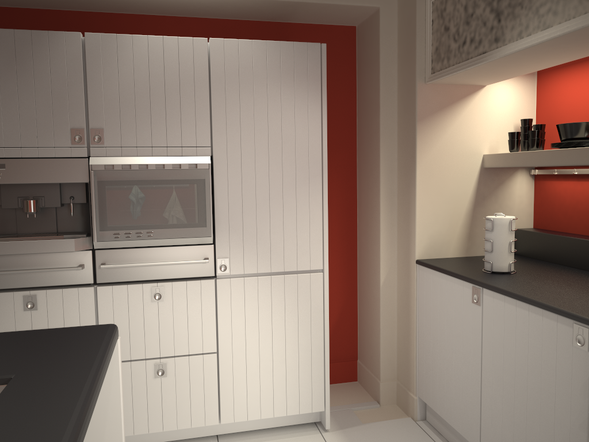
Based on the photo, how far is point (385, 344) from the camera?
3.42 metres

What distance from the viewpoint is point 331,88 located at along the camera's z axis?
143 inches

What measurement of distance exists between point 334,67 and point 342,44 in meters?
0.18

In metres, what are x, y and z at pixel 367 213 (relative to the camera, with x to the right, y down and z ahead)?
(0.51, -0.03, 3.55)

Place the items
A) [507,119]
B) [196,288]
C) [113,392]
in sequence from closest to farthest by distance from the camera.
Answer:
[113,392]
[196,288]
[507,119]

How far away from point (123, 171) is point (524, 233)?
240 cm

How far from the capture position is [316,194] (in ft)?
9.54

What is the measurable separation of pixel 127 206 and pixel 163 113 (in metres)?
0.52

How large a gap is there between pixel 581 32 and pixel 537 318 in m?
1.14

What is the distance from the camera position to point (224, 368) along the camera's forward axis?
9.40 feet

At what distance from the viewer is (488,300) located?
2420 mm

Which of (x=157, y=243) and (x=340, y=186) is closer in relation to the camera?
(x=157, y=243)

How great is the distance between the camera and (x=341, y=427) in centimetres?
311

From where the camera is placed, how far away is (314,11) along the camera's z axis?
3.31 m

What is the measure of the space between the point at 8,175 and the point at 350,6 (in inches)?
86.7

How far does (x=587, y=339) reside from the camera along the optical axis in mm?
1839

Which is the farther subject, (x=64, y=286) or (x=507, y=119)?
(x=507, y=119)

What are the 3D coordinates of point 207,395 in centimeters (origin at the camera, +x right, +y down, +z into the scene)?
(-48, 99, 286)

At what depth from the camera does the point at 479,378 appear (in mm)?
2516

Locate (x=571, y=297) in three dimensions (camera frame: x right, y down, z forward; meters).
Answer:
(1.16, 0.33, 2.13)

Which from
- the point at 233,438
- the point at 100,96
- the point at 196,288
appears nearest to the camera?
the point at 100,96

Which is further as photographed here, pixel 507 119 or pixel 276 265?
pixel 507 119

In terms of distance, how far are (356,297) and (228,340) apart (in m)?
1.26
